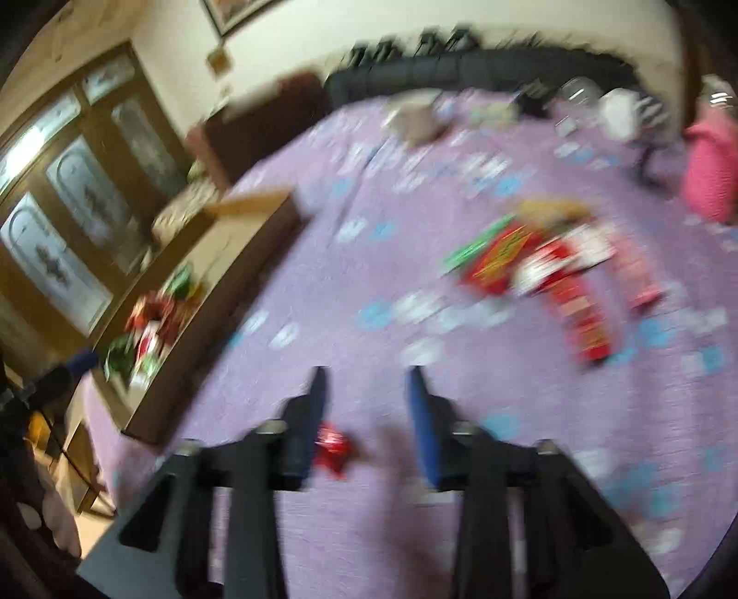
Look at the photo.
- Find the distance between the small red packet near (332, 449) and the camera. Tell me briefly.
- That's 5.3in.
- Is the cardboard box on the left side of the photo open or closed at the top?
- The cardboard box is open at the top.
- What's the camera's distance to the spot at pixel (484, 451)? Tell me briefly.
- 2.6in from the camera.
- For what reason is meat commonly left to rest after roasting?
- Meat is rested so that it retains more of its juices when it is carved.
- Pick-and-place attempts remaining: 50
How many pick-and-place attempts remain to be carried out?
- There are 50 pick-and-place attempts remaining.
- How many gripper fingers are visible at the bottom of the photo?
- Two gripper fingers are visible.
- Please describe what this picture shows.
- The picture shows a dark two-fingered gripper above a purple patterned cloth, with a small red item near its fingers, a pile of colourful packets to the right and a cardboard box holding more wrapped items to the left.
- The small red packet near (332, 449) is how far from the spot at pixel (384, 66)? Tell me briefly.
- approx 63.7in
